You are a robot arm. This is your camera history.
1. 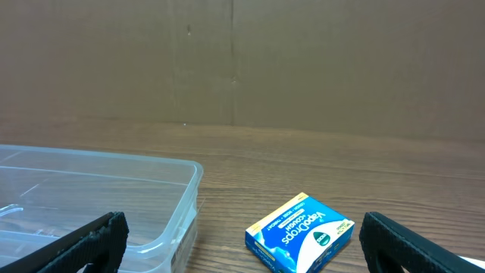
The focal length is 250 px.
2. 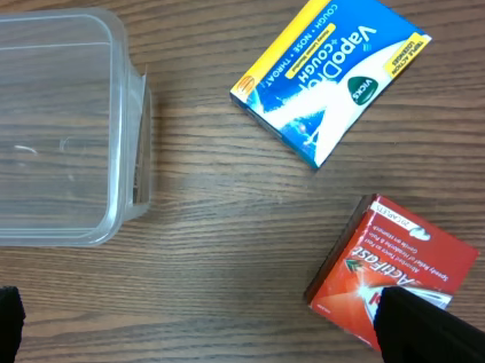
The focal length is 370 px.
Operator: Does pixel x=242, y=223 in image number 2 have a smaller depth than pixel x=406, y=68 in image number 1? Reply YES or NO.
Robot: YES.
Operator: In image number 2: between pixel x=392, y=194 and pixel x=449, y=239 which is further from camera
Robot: Pixel x=392, y=194.
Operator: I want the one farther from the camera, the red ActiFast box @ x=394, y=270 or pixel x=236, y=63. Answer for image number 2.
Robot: Pixel x=236, y=63.
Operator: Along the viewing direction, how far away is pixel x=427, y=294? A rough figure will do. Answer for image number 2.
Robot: Around 25 cm.
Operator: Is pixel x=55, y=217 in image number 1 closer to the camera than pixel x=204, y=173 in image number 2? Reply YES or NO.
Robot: NO.
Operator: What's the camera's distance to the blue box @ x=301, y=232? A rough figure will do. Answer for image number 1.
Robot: Around 29 cm.
